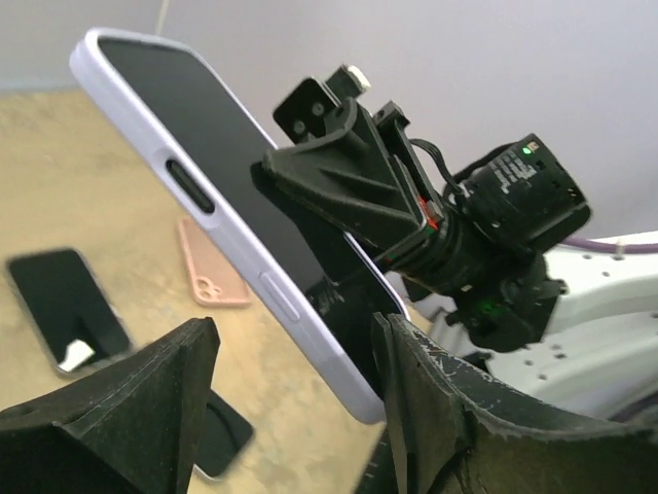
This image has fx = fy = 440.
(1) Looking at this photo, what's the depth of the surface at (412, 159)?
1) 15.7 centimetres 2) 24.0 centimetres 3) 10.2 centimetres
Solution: 2
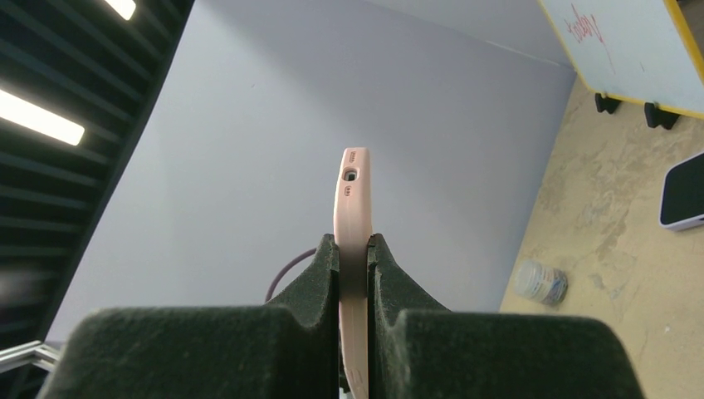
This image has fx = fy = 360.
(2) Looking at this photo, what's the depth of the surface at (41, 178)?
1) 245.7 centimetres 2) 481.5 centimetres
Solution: 1
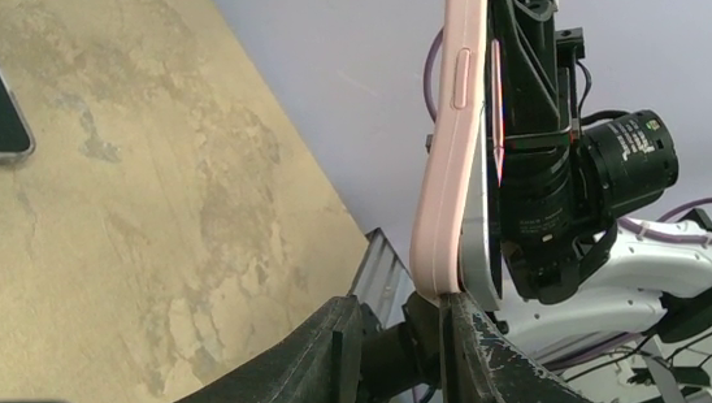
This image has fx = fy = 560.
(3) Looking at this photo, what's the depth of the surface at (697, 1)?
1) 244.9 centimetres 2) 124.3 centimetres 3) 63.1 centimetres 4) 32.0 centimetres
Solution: 3
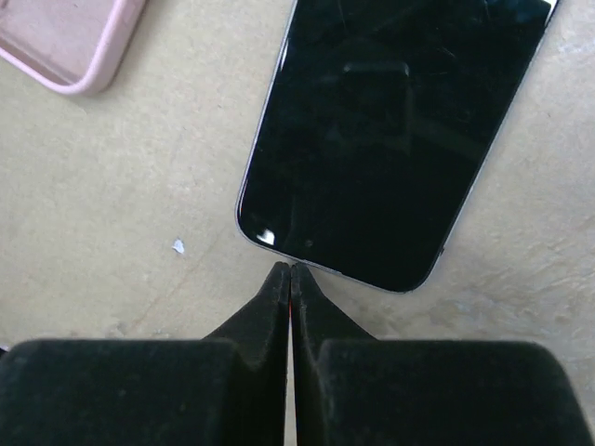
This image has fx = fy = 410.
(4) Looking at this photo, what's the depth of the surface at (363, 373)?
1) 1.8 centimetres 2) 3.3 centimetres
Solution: 2
